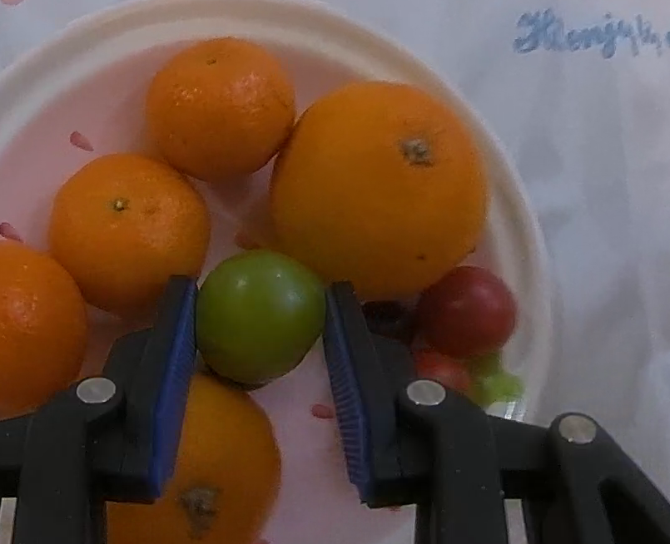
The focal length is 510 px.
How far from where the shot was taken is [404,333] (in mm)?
155

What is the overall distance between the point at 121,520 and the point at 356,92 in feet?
0.390

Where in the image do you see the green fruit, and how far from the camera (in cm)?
(260, 327), 11.4 cm

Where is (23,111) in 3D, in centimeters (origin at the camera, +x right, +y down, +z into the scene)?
(-8.8, -4.3, 12.0)

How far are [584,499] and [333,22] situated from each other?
150 millimetres

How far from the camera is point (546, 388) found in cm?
18.4

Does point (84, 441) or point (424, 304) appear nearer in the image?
point (84, 441)

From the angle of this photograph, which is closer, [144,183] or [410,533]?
[144,183]

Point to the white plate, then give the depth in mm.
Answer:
(522, 215), 170 mm

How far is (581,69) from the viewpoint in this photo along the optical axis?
0.199m

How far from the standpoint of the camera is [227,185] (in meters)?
0.157

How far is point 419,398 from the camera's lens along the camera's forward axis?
84 mm

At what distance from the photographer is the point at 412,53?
160mm

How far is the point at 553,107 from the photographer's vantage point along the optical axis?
19.2cm

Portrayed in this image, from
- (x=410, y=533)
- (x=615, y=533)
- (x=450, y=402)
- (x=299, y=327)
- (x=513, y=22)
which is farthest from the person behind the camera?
(x=513, y=22)

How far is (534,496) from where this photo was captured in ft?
0.255

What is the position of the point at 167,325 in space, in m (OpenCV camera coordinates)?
(-0.033, 0.011, 0.098)

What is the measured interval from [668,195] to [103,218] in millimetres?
241

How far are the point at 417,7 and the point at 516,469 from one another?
0.170 m
